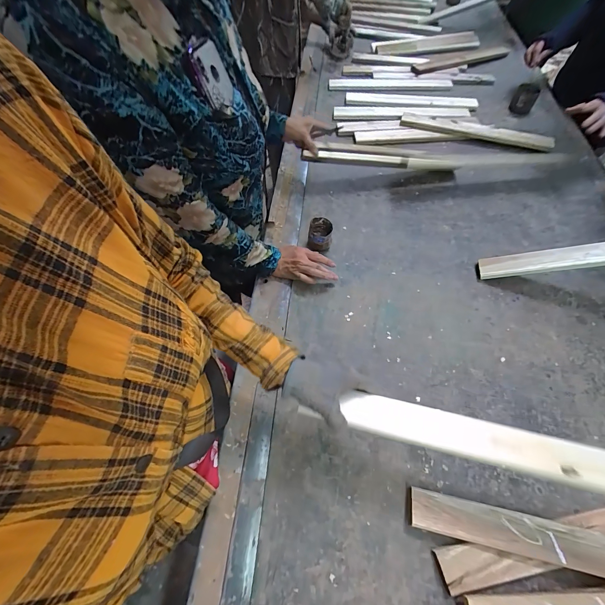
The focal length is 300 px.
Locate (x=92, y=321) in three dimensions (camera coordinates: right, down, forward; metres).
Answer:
(-0.122, 0.011, 0.173)

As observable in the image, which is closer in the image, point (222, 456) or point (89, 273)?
point (89, 273)

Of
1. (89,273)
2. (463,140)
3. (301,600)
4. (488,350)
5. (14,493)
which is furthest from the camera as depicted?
(463,140)

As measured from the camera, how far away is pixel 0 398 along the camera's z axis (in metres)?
0.139

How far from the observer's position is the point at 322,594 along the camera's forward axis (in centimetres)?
41.3

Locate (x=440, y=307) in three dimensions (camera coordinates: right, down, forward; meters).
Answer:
(0.295, 0.011, 0.634)

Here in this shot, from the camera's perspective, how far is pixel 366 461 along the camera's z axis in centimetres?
49.1

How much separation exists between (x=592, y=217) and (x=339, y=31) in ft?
3.415

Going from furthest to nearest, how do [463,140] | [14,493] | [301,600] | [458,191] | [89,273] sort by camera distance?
[463,140] → [458,191] → [301,600] → [89,273] → [14,493]

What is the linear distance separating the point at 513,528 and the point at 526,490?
0.255 feet

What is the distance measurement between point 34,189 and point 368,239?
661 mm

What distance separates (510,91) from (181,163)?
1.304 meters

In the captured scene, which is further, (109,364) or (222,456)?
(222,456)

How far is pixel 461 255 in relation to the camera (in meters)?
0.705

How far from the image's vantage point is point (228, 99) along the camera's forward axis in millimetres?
420

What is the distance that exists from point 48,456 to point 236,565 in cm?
40.0

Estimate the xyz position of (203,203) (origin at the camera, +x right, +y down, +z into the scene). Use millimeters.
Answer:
(-152, -153, 456)

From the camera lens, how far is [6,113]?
147 millimetres

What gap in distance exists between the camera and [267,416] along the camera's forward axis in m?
0.522

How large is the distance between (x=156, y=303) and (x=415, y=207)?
747 millimetres

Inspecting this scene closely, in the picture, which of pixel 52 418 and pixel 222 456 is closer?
pixel 52 418

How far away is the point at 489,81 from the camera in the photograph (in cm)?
115.2

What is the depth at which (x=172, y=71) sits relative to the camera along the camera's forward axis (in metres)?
0.351
